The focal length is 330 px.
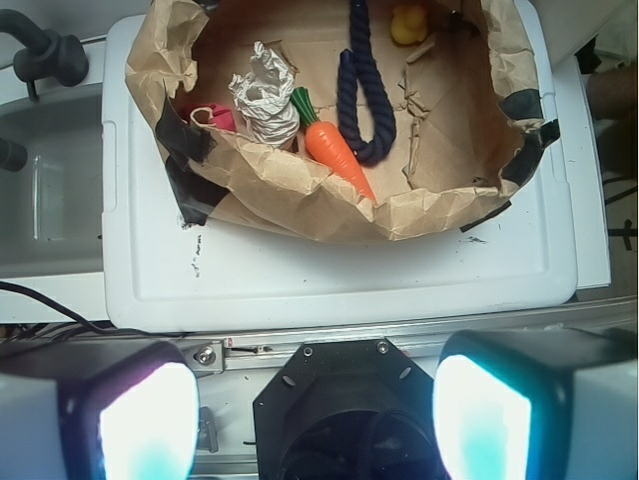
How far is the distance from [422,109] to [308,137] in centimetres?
11.9

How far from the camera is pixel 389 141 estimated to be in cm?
30.8

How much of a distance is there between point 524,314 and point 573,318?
0.056 m

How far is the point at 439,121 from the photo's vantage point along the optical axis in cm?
31.2

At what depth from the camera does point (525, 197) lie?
32.4 centimetres

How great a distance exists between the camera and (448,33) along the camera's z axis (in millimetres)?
307

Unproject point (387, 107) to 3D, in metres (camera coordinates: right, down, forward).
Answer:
(0.080, -0.130, 0.308)

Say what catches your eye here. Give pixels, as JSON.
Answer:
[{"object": "white paper", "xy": [265, 97]}]

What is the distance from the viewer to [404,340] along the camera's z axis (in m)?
0.315

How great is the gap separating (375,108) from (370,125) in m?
0.016

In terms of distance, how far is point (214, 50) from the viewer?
322mm

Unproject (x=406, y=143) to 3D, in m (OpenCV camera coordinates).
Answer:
(0.100, -0.098, 0.316)

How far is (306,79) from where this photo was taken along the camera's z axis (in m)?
0.324

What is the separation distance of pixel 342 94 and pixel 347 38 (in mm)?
66

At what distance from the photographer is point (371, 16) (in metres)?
0.320
